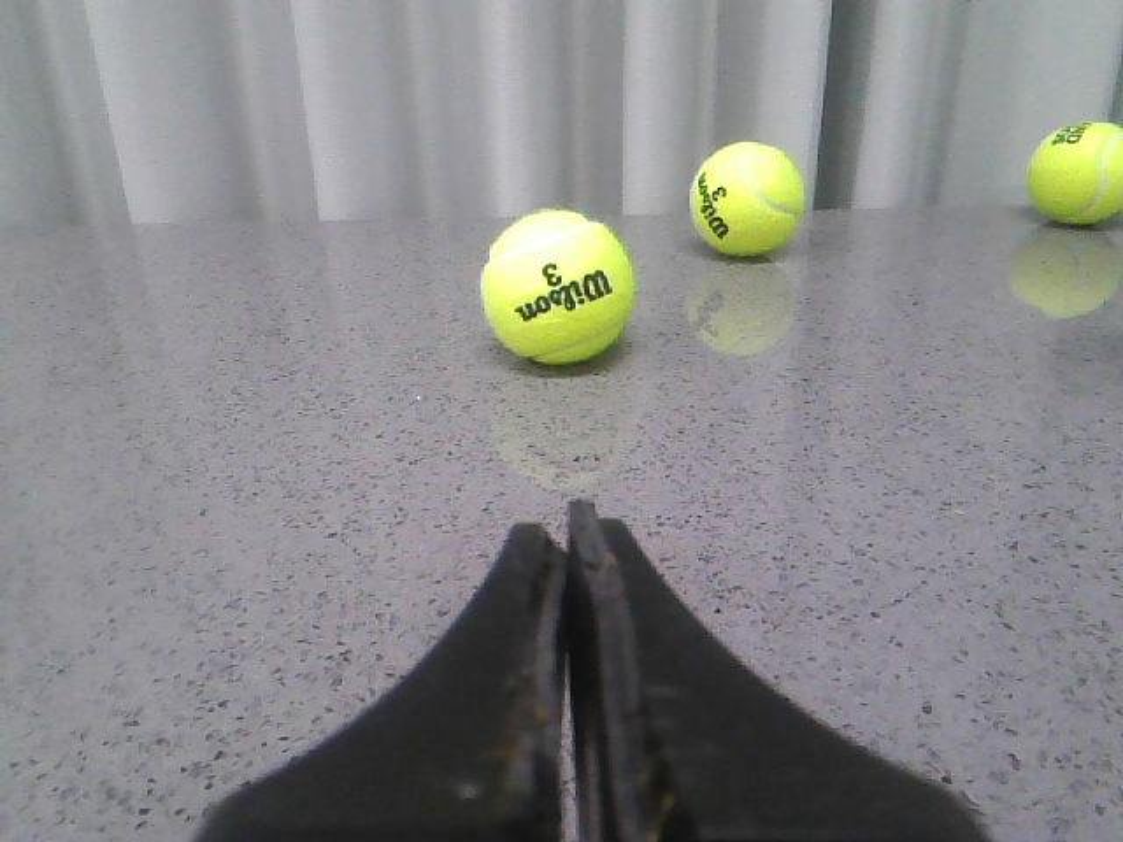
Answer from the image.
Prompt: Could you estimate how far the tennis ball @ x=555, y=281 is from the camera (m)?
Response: Looks like 0.337 m.

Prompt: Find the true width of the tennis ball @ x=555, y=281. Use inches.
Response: That'd be about 2.4 in.

